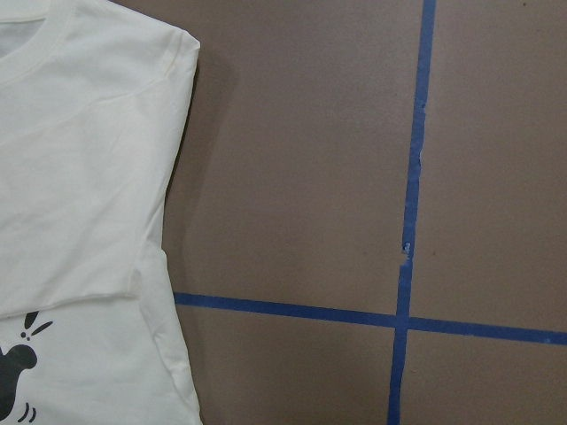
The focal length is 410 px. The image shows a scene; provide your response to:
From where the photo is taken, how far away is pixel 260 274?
1.117 feet

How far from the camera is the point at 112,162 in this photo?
13.94 inches

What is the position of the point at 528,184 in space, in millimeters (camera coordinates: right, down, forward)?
(194, -21, 326)

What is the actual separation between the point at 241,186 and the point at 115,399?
0.21m

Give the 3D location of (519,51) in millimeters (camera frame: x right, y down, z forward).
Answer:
(190, -129, 331)

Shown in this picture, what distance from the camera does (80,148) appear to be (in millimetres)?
358

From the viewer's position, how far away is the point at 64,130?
0.36 meters

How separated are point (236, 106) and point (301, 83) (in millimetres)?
59

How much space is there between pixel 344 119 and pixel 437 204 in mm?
102

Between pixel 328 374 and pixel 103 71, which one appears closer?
pixel 328 374

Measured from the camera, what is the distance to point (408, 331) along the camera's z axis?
328mm

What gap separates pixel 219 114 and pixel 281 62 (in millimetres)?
69

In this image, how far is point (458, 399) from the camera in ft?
1.06

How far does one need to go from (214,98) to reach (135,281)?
0.552ft

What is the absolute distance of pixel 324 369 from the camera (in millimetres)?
333

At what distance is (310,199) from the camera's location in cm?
34.0

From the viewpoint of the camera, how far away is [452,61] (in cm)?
33.5

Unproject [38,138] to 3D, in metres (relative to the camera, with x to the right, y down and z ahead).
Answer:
(-0.218, -0.064, 0.362)

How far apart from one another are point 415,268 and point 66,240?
0.965 ft

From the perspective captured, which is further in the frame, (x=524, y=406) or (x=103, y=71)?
(x=103, y=71)
